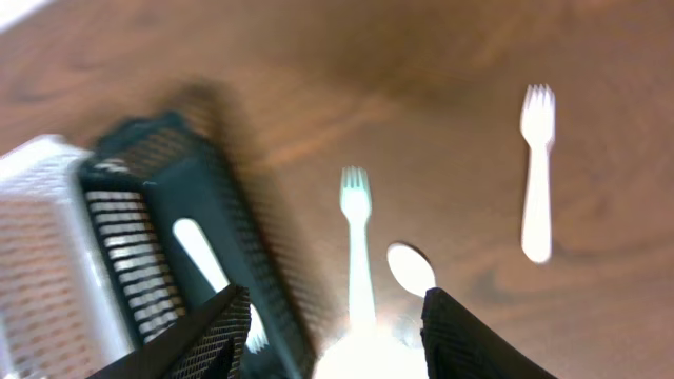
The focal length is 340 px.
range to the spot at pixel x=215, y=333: 77 mm.
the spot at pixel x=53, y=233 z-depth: 393 mm.
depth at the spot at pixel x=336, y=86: 365 mm.
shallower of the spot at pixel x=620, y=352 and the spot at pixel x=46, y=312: The spot at pixel x=620, y=352.
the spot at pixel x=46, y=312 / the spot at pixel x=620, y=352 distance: 558 mm.
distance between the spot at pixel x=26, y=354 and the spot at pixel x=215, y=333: 387 mm.
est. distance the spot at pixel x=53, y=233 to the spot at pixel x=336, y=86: 367 mm.
